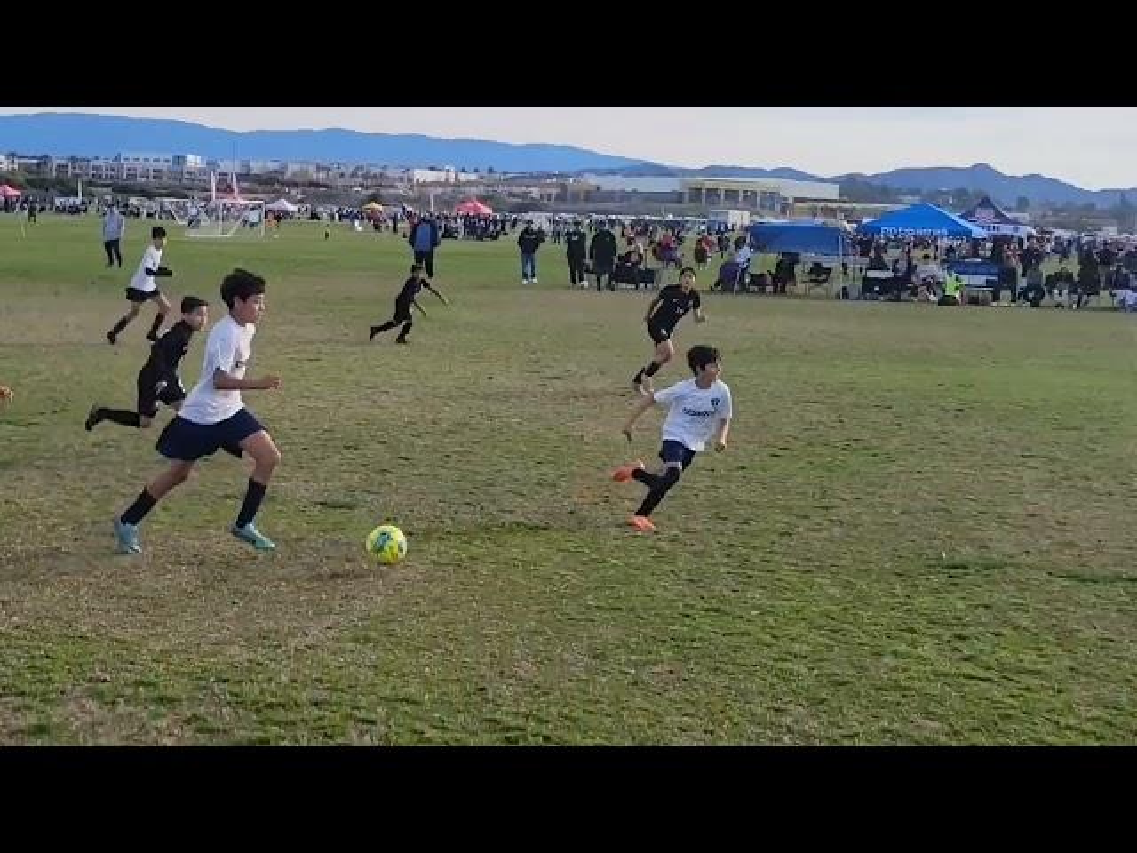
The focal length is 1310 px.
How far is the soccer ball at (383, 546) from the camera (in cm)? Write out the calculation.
Opposite edges: (364, 544), (408, 544)
Real size ≈ 25.0 cm
Apparent size = 408 - 364 = 44 px
Depth = focal length * real size / apparent size = 1310 * 25.0 / 44 = 744.3 cm
